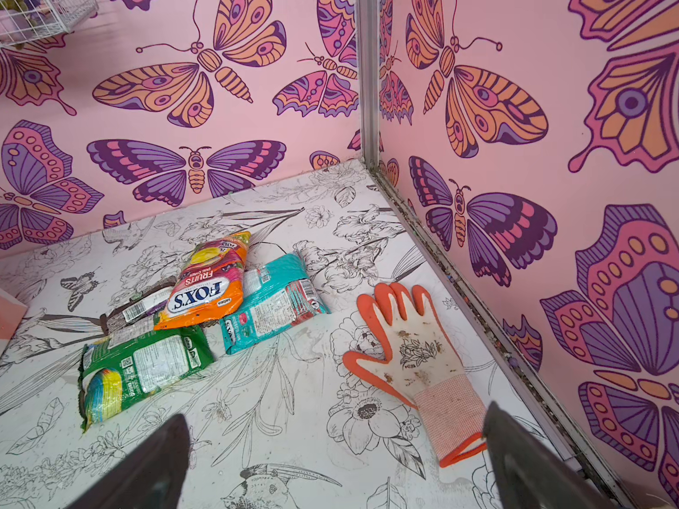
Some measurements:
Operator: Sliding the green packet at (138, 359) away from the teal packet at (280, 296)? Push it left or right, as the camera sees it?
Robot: left
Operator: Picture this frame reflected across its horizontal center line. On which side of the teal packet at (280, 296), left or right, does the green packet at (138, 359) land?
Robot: left
